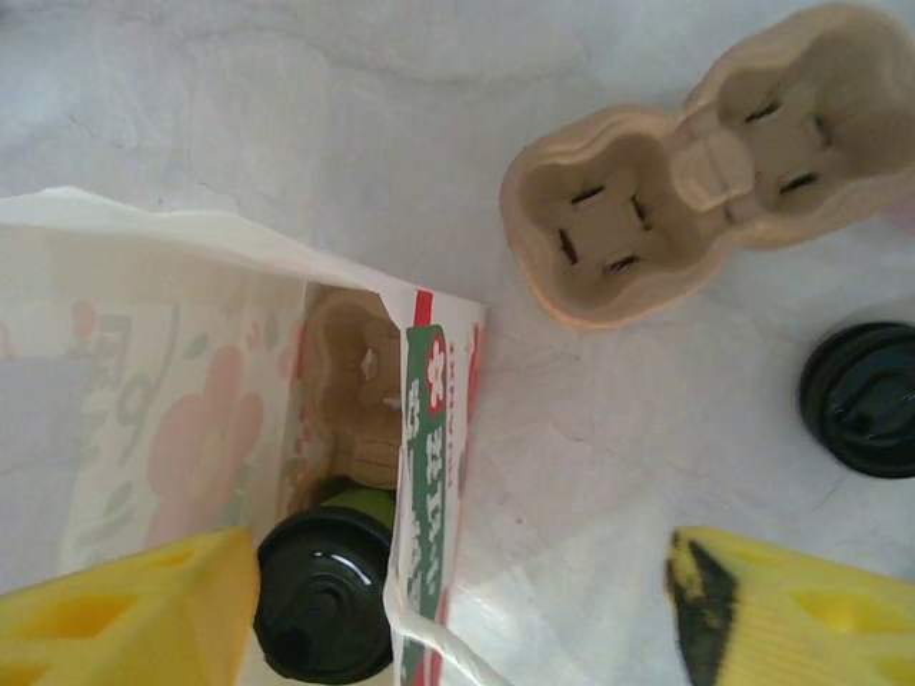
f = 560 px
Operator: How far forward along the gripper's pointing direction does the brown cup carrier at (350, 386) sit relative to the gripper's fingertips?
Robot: Approx. 25.0 centimetres.
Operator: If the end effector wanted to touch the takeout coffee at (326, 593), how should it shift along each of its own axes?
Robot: The fingertips will meet the takeout coffee at (326, 593) after a gripper-frame move of 6.2 centimetres to the left, 15.3 centimetres down and 12.0 centimetres forward.
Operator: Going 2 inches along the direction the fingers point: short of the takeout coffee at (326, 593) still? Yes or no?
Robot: Yes
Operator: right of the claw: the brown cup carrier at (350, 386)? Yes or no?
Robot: No
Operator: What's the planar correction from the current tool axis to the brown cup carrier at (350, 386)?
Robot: Go 6.8 centimetres to the left and 11.4 centimetres down.
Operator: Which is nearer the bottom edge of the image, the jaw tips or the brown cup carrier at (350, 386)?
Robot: The jaw tips are closer to the bottom edge than the brown cup carrier at (350, 386).
